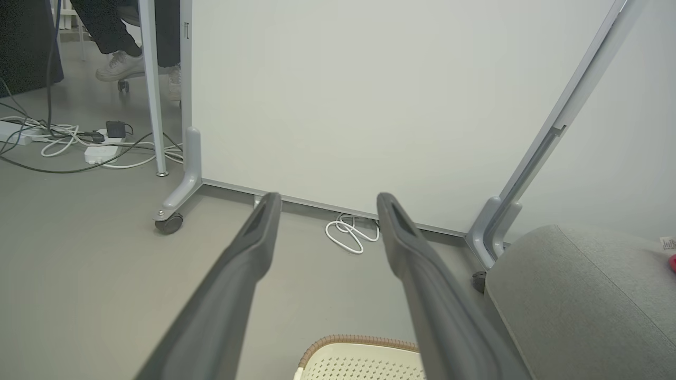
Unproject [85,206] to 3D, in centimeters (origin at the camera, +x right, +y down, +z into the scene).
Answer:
(-71.4, 6.6, 69.9)

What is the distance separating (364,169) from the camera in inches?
30.72

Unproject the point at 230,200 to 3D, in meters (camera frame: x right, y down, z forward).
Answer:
(-0.361, 0.059, 0.866)

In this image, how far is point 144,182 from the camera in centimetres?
84.9

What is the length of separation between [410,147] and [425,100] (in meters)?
0.13

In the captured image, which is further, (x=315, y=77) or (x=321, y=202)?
(x=321, y=202)

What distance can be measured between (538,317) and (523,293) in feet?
0.18

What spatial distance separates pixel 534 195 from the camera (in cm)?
80.4

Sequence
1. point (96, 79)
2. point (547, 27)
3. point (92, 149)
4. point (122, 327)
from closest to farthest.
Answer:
1. point (122, 327)
2. point (547, 27)
3. point (92, 149)
4. point (96, 79)

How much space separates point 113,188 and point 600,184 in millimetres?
1523

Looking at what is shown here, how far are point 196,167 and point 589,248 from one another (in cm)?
96.7

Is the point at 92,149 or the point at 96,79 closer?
the point at 92,149

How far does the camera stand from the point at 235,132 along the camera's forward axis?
29.04 inches

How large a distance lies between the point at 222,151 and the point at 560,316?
0.87 metres

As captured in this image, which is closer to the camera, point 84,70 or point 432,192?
point 432,192

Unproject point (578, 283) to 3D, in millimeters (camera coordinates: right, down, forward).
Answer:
(412, 174, 425)

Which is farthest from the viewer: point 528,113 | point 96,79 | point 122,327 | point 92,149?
point 96,79

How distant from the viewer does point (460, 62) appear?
626 millimetres

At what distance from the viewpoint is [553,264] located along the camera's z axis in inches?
18.78

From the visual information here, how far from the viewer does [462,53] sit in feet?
2.02

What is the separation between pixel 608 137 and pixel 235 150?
1071mm

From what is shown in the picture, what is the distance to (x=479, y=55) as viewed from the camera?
24.29 inches

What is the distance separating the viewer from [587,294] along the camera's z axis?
0.41 metres
